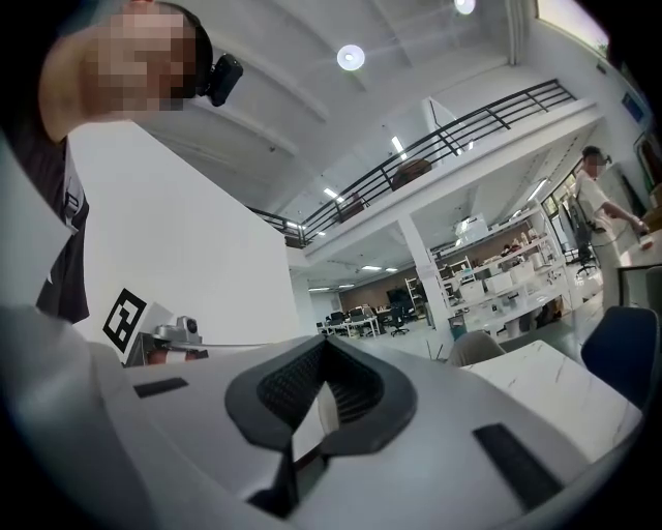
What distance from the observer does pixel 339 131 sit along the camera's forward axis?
355.7 cm

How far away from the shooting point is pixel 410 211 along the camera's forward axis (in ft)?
7.59

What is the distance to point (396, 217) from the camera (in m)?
2.46

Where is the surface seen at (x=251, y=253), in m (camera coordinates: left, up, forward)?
(0.608, 0.074, 1.129)

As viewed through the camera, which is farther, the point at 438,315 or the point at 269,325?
the point at 438,315

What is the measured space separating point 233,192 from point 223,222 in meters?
4.92

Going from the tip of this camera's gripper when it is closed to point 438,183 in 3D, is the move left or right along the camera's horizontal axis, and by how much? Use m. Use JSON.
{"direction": "right", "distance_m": 1.692}

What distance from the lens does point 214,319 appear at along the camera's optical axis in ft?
2.40

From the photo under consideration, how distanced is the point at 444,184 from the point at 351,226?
1.75 metres

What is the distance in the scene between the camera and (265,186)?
475.6 cm

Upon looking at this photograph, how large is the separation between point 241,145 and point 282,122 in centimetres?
129.2

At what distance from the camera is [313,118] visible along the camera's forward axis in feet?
10.46

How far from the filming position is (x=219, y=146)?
10.369 feet

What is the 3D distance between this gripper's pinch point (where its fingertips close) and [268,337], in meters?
1.05

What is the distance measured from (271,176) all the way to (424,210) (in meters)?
4.48

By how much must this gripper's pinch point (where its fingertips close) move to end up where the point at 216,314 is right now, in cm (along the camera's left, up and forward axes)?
(64.4, -24.1, 64.8)

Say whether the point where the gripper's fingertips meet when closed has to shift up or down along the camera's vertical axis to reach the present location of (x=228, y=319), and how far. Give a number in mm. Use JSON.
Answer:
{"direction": "down", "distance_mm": 280}

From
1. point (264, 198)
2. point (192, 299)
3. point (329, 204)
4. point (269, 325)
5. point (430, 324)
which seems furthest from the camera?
point (264, 198)

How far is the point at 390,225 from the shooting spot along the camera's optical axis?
2.59m

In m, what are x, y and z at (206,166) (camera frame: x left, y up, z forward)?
(3.720, 2.890, 3.496)

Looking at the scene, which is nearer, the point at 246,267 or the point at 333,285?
the point at 246,267

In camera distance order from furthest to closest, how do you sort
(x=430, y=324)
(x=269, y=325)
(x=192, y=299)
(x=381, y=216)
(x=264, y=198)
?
(x=264, y=198) → (x=430, y=324) → (x=381, y=216) → (x=269, y=325) → (x=192, y=299)

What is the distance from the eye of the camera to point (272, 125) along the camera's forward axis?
123.72 inches

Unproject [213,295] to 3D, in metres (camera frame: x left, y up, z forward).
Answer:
(0.685, -0.192, 0.781)

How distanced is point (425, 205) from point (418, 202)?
12.6cm

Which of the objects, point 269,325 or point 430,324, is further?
point 430,324

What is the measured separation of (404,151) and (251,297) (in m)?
3.52
